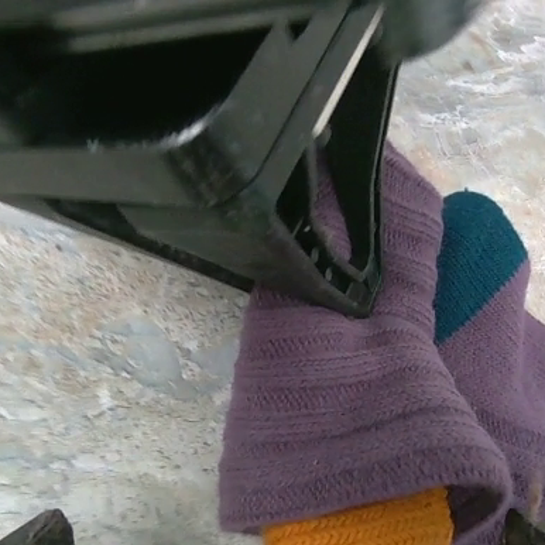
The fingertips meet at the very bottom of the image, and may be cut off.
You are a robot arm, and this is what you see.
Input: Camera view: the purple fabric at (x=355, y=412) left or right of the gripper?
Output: Right, as far as I can tell.
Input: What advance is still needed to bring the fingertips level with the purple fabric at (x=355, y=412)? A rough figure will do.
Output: I'd say 1 inch.
